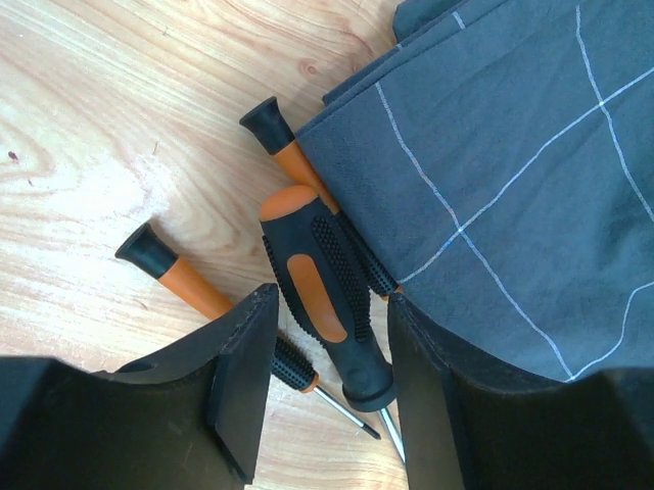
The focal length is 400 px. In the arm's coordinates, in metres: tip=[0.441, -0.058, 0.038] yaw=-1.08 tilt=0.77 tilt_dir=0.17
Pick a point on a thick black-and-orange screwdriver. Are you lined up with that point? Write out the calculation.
Thick black-and-orange screwdriver: at (322, 285)
Going straight down, the gripper lands at: (331, 298)
Offset right in the image: about -0.005 m
Offset up in the image: about 0.007 m
Image right, in the arm's axes = (cos(yaw), sin(yaw)) = (cos(-1.08), sin(-1.08)) = (0.471, -0.882)
Image up, in the arm's axes = (-sin(yaw), cos(yaw)) = (0.882, 0.471)
Move = offset right * image right + offset up * image up = -0.005 * (0.471, -0.882) + 0.007 * (0.882, 0.471) = (0.004, 0.008) m
Goal = tip + move = (0.441, -0.058) + (0.004, 0.008) = (0.445, -0.050) m
Distance to move = sqrt(0.004^2 + 0.008^2) = 0.009 m
Lined up (within 0.02 m)? 0.009 < 0.02, so yes
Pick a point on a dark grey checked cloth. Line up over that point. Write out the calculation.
Dark grey checked cloth: at (511, 153)
Going straight down, the gripper lands at: (331, 298)
Offset right in the image: about 0.075 m
Offset up in the image: about 0.056 m
Image right, in the arm's axes = (cos(yaw), sin(yaw)) = (cos(-1.08), sin(-1.08)) = (0.471, -0.882)
Image up, in the arm's axes = (-sin(yaw), cos(yaw)) = (0.882, 0.471)
Move = offset right * image right + offset up * image up = 0.075 * (0.471, -0.882) + 0.056 * (0.882, 0.471) = (0.085, -0.040) m
Goal = tip + move = (0.441, -0.058) + (0.085, -0.040) = (0.526, -0.098) m
Distance to move = sqrt(0.085^2 + (-0.040)^2) = 0.094 m
Lined up to begin with (within 0.02 m)? 0.094 >= 0.02, so no
